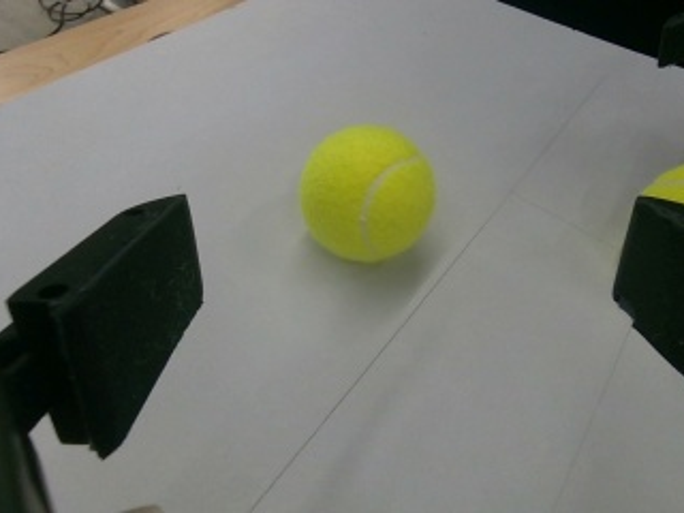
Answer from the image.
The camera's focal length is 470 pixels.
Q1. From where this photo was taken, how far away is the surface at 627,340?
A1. Roughly 218 millimeters.

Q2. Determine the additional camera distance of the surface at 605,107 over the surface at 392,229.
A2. The gap is 141 millimeters.

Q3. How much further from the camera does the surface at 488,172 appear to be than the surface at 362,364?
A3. It's 86 millimeters farther away.

